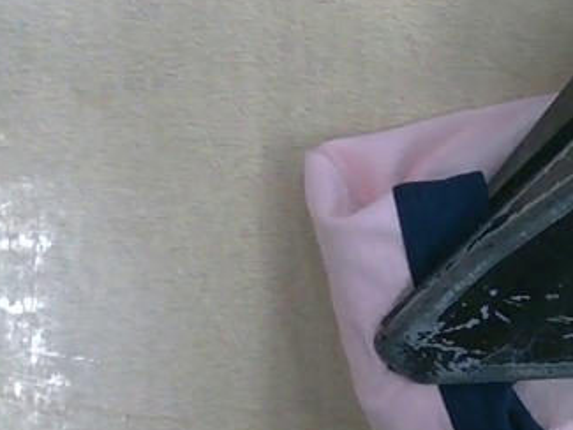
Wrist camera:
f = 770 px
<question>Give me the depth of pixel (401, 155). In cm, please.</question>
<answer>Roughly 15.2cm</answer>
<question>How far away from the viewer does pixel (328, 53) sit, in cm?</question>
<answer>Roughly 15.7cm</answer>
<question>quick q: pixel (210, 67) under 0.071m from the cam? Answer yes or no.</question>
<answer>No</answer>
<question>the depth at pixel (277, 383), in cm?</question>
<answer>Roughly 16.3cm</answer>
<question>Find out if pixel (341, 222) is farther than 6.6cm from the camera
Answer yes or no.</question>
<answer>Yes</answer>
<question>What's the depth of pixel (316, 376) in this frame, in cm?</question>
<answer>Roughly 16.3cm</answer>
